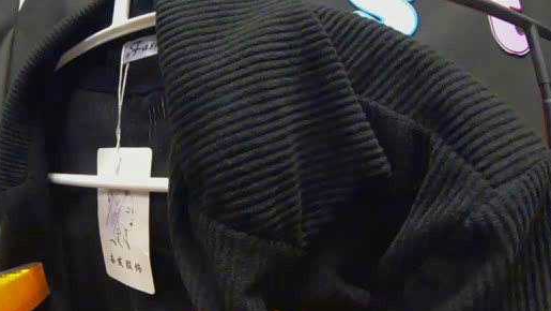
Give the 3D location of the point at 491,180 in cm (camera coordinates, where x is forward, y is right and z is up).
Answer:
(8.8, 6.6, -0.9)

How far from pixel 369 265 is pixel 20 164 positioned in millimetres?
216

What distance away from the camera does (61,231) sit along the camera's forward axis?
205 millimetres

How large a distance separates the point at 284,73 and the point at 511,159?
0.264 feet

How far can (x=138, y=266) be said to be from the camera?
0.175 meters

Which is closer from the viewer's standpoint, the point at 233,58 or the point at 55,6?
the point at 233,58

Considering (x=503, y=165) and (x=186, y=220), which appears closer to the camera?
(x=503, y=165)

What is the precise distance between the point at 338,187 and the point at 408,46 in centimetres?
6.1

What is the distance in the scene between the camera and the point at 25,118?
0.601 feet

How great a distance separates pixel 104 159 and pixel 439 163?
184 mm

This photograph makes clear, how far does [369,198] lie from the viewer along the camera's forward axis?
112 millimetres

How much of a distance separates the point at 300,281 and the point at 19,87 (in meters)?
0.214

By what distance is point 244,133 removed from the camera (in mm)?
104

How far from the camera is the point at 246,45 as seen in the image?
0.112m

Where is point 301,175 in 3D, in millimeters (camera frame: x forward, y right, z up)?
(109, 8, -7)

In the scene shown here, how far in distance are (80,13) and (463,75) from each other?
22.5 cm

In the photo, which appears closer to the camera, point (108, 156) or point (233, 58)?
point (233, 58)

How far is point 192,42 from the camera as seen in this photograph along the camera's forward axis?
4.44 inches

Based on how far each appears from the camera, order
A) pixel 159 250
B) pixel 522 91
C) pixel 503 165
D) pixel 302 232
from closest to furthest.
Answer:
pixel 503 165 → pixel 302 232 → pixel 159 250 → pixel 522 91

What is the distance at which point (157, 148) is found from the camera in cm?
17.5

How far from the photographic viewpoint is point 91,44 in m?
0.192

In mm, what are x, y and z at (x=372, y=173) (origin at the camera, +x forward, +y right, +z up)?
(107, 31, -6)

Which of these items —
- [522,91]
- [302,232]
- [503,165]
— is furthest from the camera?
[522,91]
